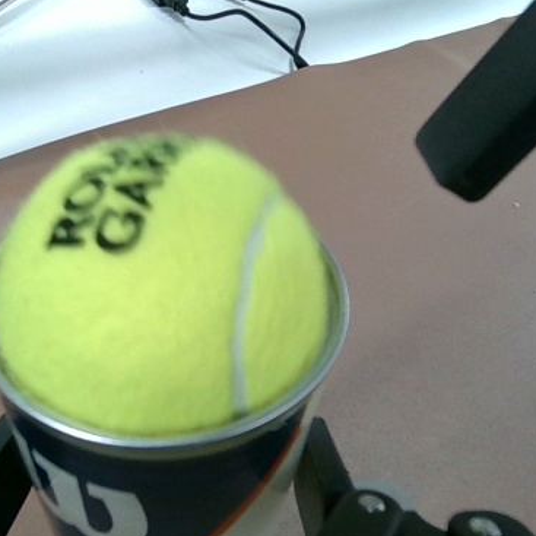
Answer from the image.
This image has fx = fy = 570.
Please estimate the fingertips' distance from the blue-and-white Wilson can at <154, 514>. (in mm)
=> ~59 mm.
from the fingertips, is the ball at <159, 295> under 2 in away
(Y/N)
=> N.
